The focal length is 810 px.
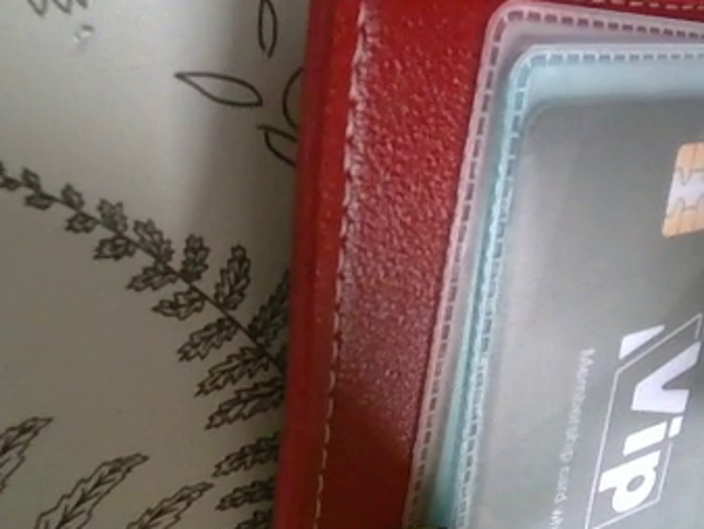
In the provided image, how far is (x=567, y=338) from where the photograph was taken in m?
0.086

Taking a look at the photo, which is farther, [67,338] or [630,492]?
[630,492]

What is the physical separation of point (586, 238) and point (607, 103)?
0.014 m

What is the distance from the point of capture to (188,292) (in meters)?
0.074

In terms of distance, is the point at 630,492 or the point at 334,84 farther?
the point at 630,492

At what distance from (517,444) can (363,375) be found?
24mm

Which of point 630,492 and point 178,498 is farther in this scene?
point 630,492

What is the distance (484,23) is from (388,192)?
16 mm

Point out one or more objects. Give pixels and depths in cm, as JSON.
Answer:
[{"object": "black credit card", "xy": [675, 338], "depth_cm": 9.7}]

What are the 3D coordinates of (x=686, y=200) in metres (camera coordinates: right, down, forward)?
(0.038, -0.007, 0.089)

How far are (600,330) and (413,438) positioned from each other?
0.081ft

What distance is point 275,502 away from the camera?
0.262ft

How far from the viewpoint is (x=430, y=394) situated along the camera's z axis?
8.1cm

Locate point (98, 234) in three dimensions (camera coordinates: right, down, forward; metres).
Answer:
(-0.020, -0.002, 0.068)

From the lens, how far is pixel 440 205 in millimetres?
72

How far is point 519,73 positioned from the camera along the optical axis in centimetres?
7.1

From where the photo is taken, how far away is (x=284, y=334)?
0.265 feet

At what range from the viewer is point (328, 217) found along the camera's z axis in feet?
0.219
